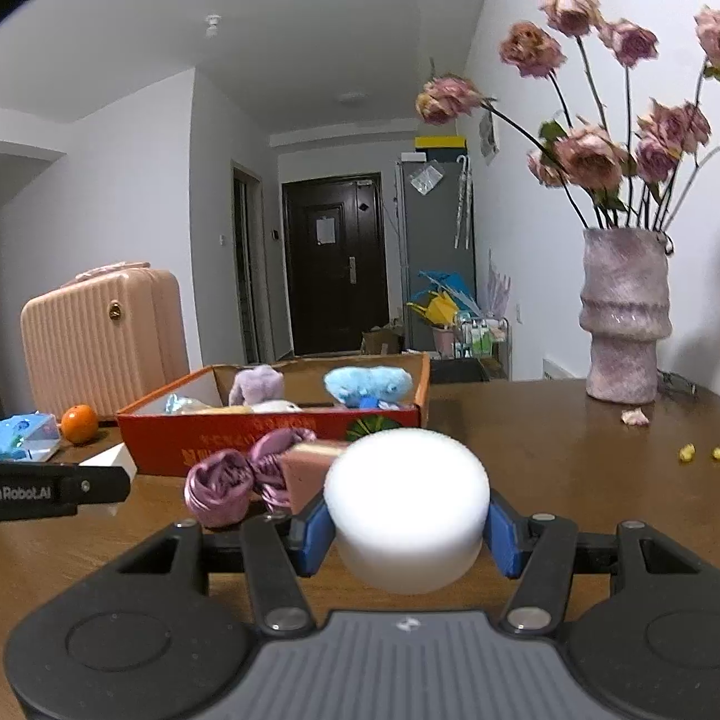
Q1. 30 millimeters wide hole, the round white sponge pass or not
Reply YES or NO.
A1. NO

